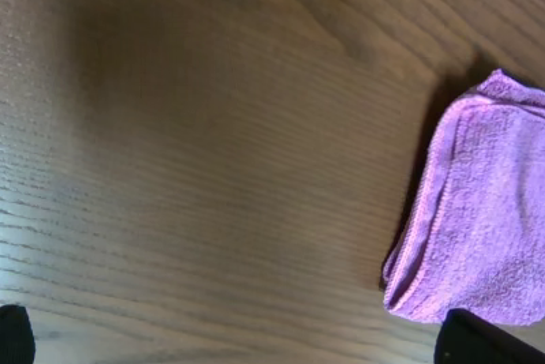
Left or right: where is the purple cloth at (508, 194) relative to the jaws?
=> Looks like right.
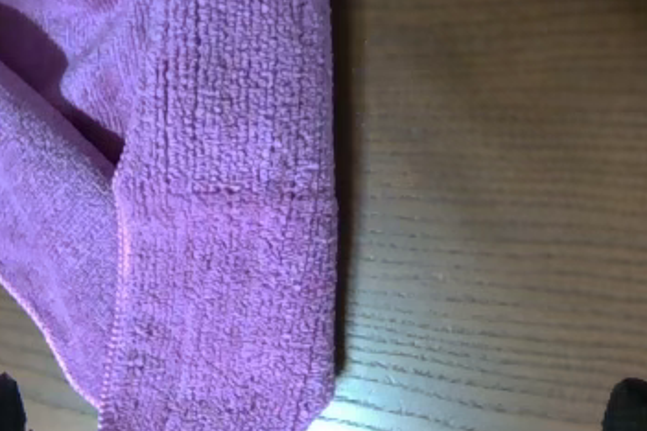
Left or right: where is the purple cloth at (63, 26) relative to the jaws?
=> Looks like left.
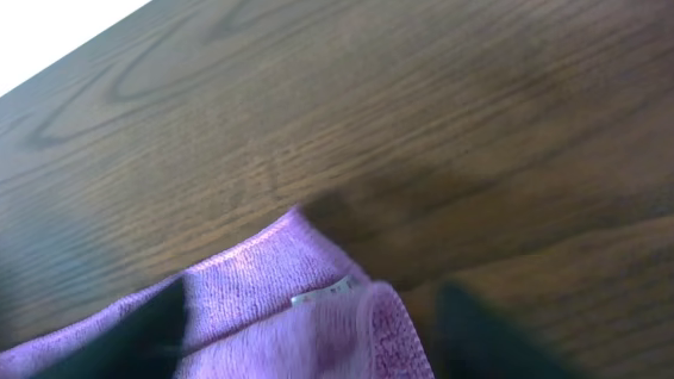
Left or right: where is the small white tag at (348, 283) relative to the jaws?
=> Looks like right.
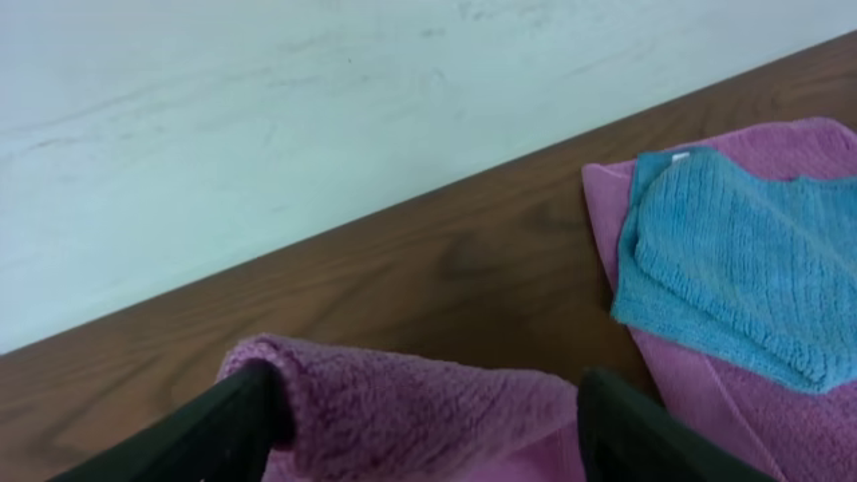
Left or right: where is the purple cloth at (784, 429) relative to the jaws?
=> Looks like right.
